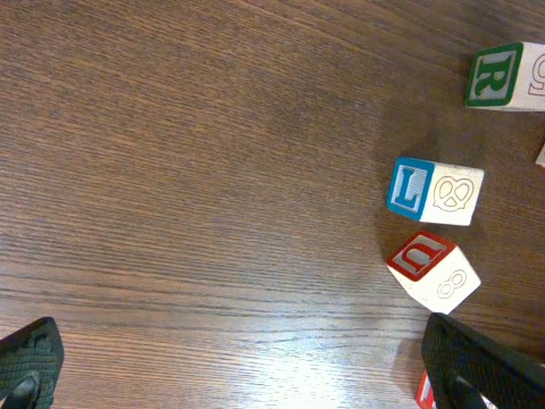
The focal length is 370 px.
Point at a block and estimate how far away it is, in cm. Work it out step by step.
Location: (520, 69)
Endpoints: (516, 111), (521, 43)
Apparent span = sqrt((521 - 516)**2 + (111 - 43)**2) = 68 px
Real span ~ 3.2 cm
Depth = focal length * real span / apparent span = 370 * 3.2 / 68 = 17.4 cm
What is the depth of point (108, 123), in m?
0.17
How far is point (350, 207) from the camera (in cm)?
20.7
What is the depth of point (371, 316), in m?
0.23
